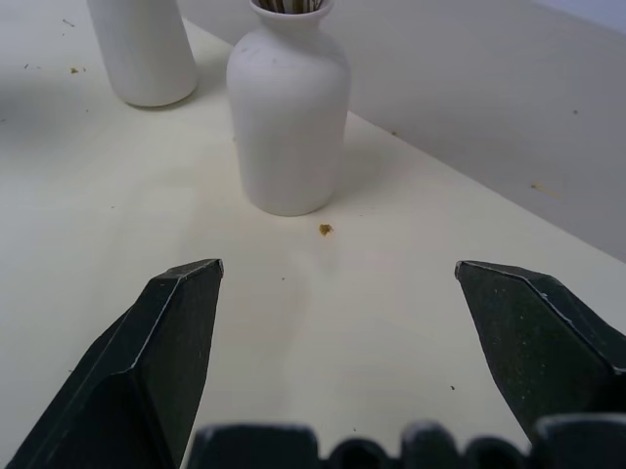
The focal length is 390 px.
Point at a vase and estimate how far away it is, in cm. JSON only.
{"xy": [288, 73], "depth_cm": 21.6}
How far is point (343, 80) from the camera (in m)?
0.235
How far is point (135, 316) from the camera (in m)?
0.066
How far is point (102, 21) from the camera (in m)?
0.308
